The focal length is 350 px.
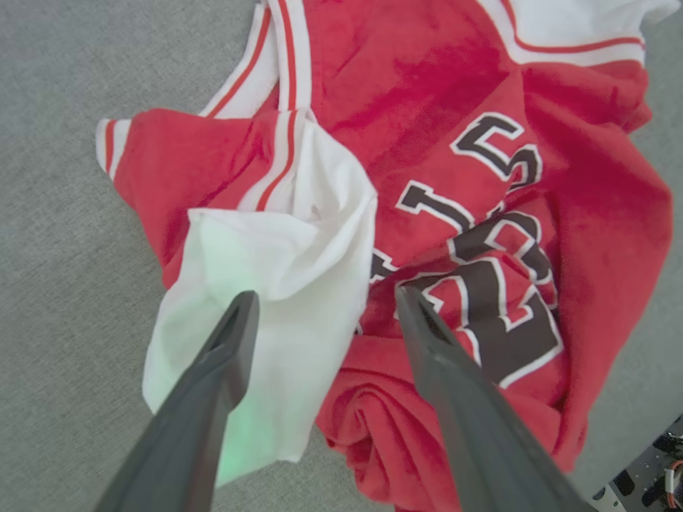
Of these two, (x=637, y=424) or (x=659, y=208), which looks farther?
(x=637, y=424)

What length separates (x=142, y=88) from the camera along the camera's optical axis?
0.17 meters

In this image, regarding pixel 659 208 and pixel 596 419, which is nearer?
pixel 659 208

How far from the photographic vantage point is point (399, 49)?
0.544 ft

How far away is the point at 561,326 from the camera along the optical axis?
15.6cm

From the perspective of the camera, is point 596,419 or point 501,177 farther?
point 596,419

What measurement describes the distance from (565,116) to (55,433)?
288 millimetres

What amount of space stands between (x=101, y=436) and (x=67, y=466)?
2.3cm

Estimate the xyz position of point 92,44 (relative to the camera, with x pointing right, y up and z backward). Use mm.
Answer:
(-135, 114, -175)

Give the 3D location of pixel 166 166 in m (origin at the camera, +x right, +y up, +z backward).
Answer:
(-0.079, 0.041, -0.154)

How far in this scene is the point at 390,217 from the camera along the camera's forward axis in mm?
149

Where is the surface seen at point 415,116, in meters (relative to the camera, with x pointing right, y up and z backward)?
(0.038, 0.072, -0.178)

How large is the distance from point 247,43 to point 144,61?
55 mm

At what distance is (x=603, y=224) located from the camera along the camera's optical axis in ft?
0.51

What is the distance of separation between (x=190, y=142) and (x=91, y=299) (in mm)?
93

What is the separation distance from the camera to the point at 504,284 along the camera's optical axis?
0.15 meters

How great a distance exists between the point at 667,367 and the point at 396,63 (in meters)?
0.25

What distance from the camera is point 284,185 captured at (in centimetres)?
14.9

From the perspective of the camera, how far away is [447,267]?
0.521 feet

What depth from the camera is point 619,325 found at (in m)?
0.15

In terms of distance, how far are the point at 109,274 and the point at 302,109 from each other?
4.90 inches
